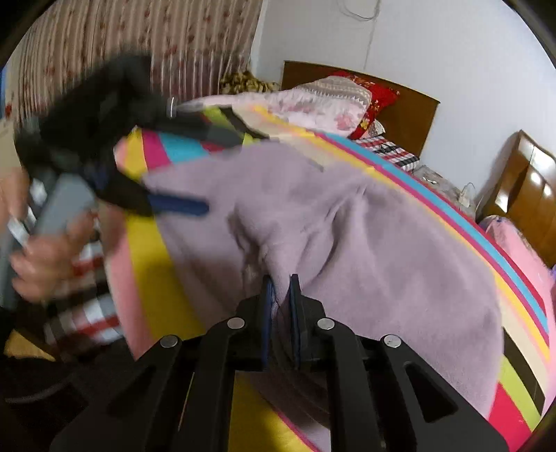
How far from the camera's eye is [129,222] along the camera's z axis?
177 mm

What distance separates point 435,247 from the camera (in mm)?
182

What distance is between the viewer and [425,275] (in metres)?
0.16

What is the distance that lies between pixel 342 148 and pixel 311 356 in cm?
44.5

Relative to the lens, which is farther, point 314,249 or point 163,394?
point 314,249

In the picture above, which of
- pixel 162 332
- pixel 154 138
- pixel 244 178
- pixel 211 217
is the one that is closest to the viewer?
pixel 162 332

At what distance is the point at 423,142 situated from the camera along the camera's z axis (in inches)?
45.90

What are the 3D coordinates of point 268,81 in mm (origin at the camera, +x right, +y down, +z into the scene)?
(-108, -1639, 1985)

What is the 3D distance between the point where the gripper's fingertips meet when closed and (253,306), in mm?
43

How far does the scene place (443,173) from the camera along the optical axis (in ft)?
3.80

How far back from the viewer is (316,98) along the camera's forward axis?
1.19 meters

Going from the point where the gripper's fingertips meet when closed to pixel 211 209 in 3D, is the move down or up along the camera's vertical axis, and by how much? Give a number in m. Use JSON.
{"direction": "up", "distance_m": 0.056}

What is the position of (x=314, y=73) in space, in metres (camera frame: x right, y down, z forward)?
(0.317, -1.387, 1.536)

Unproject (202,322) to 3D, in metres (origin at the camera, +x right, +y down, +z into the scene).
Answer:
(-0.049, 0.060, 0.125)

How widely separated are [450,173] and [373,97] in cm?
74.5

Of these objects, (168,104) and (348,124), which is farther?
(348,124)

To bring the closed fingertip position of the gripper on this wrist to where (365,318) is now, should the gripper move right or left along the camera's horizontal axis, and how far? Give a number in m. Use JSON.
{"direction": "right", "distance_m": 0.055}

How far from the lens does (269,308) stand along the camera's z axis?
0.09 metres

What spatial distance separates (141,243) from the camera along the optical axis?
162 millimetres

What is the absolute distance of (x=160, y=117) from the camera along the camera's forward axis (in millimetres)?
89

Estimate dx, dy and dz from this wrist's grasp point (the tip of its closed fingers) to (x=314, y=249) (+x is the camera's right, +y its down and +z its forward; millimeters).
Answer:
(26, -22, 32)

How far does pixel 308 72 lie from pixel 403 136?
103.2cm

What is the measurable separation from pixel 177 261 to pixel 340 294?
0.405 feet

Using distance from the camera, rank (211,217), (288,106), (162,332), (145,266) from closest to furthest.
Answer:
(162,332), (145,266), (211,217), (288,106)

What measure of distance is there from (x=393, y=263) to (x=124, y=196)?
9.07 inches

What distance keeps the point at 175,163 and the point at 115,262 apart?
0.19 meters

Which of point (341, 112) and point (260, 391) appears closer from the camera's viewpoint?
point (260, 391)
